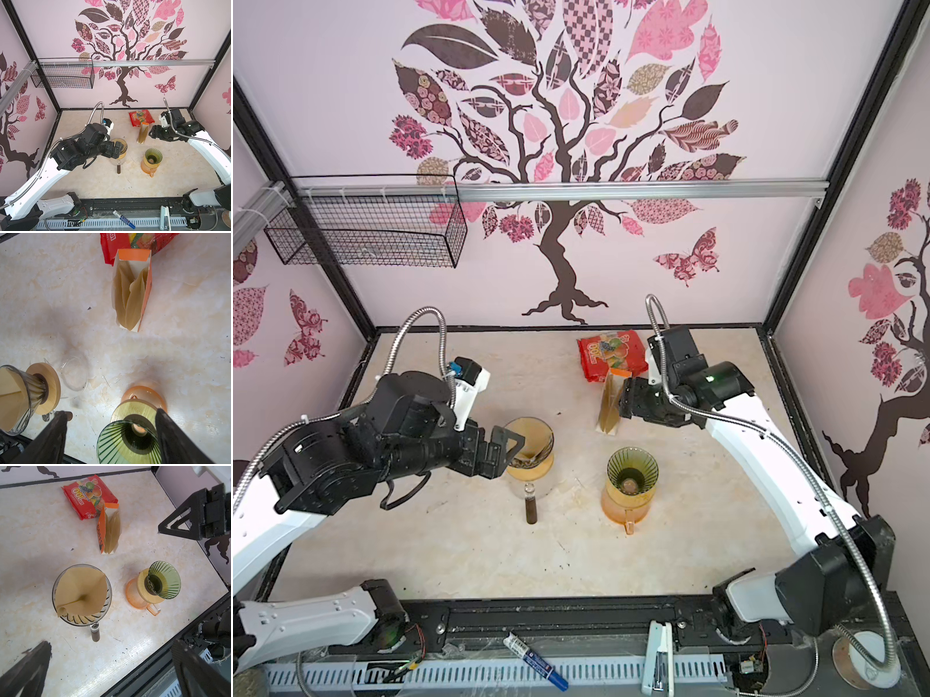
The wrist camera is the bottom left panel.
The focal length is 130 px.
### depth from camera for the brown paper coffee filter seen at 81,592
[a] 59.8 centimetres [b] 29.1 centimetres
b

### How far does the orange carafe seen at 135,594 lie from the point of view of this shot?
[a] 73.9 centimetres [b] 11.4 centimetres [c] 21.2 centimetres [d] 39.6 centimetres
d

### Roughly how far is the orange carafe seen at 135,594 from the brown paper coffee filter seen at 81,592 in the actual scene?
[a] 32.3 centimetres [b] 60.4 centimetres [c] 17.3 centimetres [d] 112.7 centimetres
c

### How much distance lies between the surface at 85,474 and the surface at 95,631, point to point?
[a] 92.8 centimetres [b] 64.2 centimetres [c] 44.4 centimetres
b

